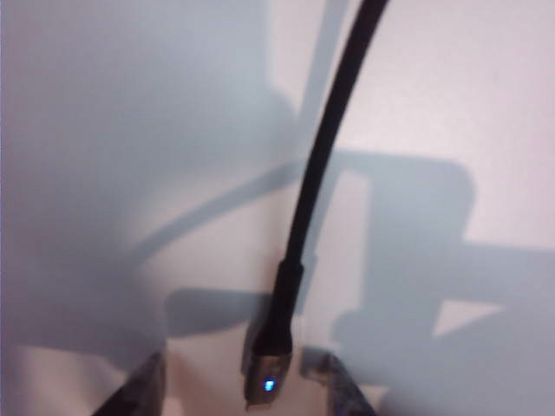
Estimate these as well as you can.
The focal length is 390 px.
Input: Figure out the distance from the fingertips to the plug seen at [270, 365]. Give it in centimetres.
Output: 0.6
